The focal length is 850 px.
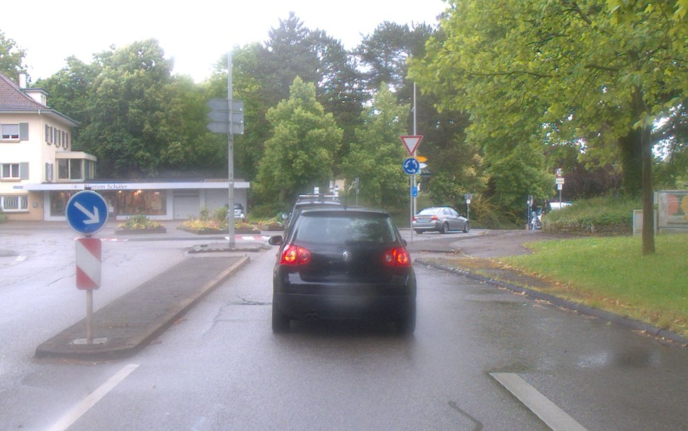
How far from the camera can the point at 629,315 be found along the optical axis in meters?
11.7

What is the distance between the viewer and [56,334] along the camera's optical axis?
32.6 ft

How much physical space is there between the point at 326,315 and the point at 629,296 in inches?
219

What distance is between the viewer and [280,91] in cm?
7197

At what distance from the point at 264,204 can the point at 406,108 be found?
1536 centimetres

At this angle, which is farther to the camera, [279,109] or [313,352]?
[279,109]

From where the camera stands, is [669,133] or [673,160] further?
[673,160]

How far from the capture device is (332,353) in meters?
8.76

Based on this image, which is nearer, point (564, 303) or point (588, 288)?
point (564, 303)

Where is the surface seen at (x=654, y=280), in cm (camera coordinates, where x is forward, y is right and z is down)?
(1421, 513, 101)

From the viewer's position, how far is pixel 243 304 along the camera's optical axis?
12.8 m

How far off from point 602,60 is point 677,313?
39.7ft

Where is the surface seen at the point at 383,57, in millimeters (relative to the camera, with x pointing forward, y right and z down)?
(76763, 3595, -13637)

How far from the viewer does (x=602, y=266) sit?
55.0ft

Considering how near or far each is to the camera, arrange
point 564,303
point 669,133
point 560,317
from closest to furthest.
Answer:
point 560,317
point 564,303
point 669,133

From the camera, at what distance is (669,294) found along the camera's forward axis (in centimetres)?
1251

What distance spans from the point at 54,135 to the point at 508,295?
6868cm

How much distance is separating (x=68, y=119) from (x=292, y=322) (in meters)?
74.0

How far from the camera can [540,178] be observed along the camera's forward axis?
78.1 metres

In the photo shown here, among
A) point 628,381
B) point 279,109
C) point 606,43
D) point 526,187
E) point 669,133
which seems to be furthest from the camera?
point 526,187

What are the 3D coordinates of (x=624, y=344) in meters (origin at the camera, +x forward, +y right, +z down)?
(9.98, 3.25, 1.42)

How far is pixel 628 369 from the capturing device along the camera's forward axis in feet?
27.1

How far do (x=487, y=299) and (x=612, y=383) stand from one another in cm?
642
